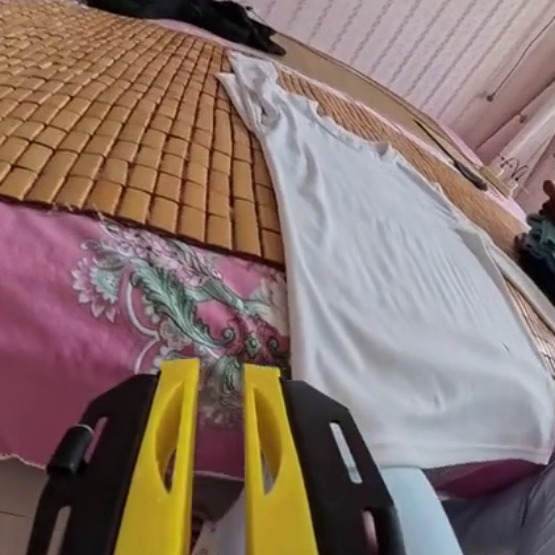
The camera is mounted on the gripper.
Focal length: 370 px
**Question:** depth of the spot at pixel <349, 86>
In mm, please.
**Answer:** 1318

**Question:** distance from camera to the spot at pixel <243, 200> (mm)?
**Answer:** 364

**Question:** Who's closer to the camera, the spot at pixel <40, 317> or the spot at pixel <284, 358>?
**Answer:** spot at pixel <40, 317>

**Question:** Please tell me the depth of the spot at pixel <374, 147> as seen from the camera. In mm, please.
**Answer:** 778

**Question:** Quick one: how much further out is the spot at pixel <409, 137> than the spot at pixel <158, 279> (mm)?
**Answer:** 894

